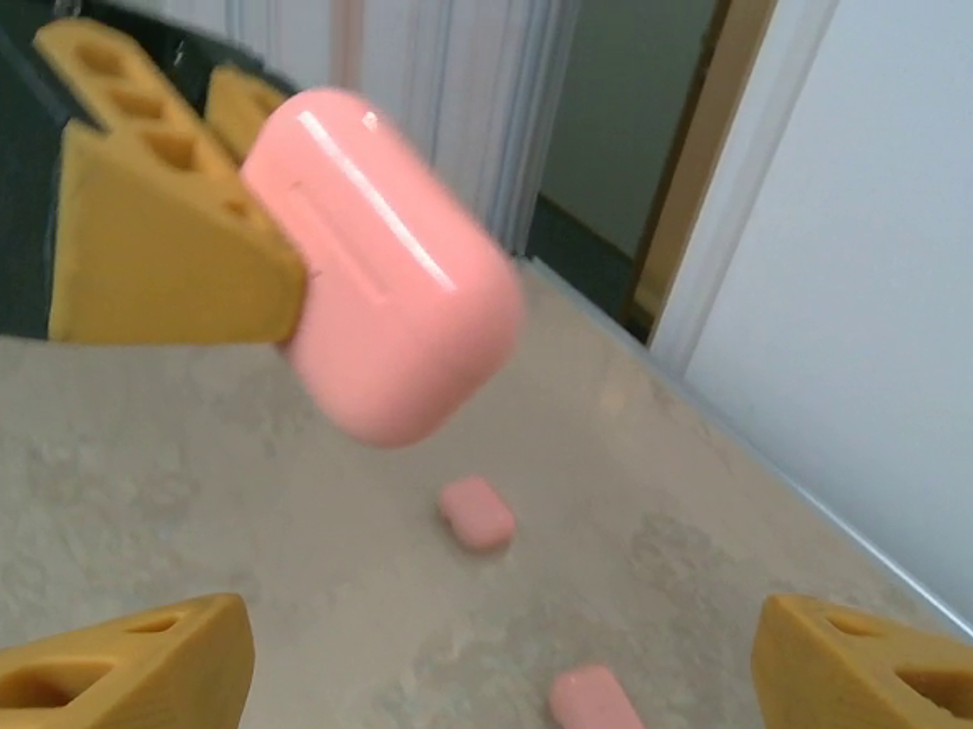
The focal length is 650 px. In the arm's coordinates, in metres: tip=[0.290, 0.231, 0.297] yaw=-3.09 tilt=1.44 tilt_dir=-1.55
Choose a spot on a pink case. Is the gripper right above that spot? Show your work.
Pink case: pixel (412, 313)
Where the gripper would land: below the image
Error right in the image: about -0.020 m
Error up in the image: about 0.030 m
Image right, in the arm's axes = (cos(yaw), sin(yaw)) = (cos(-3.09), sin(-3.09)) = (-0.999, -0.052)
Image up, in the arm's axes = (-sin(yaw), cos(yaw)) = (0.052, -0.999)
Move = error right * image right + error up * image up = -0.020 * (-0.999, -0.052) + 0.030 * (0.052, -0.999) = (0.022, -0.029) m
Target = tip + move = (0.290, 0.231) + (0.022, -0.029) = (0.312, 0.202) m
Distance to move = sqrt(0.022^2 + (-0.029)^2) = 0.036 m
Lined up (within 0.02 m)? 0.036 >= 0.02, so no
